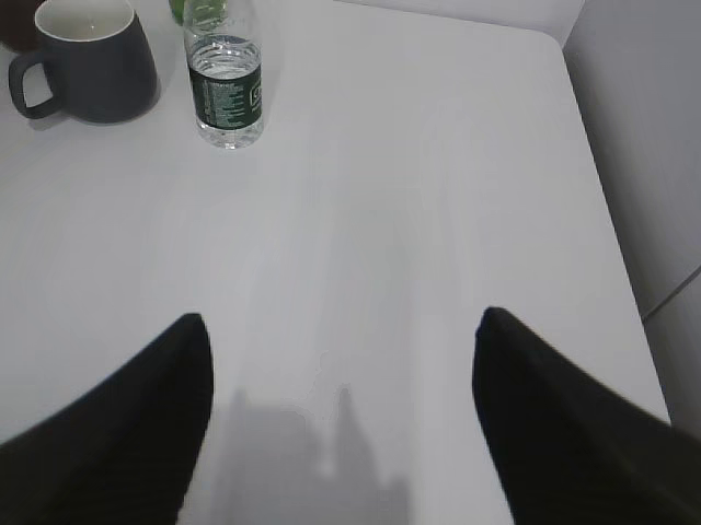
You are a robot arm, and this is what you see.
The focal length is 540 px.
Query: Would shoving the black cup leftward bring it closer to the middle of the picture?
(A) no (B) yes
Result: (A)
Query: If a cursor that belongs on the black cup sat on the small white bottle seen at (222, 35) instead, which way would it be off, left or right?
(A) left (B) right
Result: (B)
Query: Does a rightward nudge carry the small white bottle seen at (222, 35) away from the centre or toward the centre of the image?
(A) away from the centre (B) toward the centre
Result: (B)
